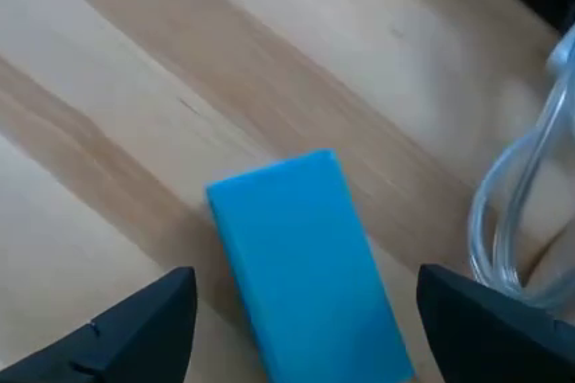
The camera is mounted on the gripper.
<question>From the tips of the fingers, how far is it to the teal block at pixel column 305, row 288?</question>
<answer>0.9 centimetres</answer>
